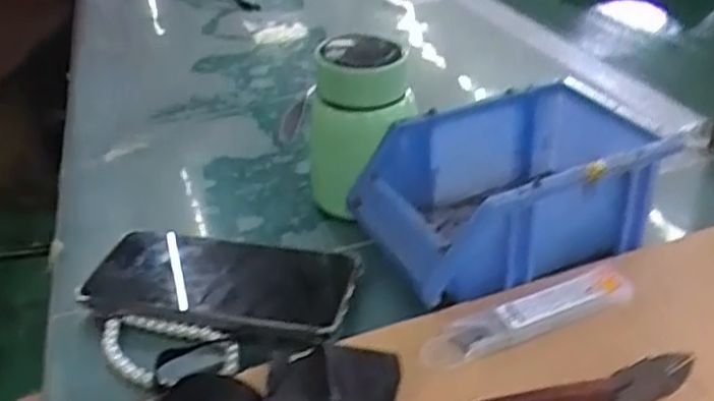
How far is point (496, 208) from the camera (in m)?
0.43
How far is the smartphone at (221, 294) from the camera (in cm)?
43.6
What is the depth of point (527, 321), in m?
0.38
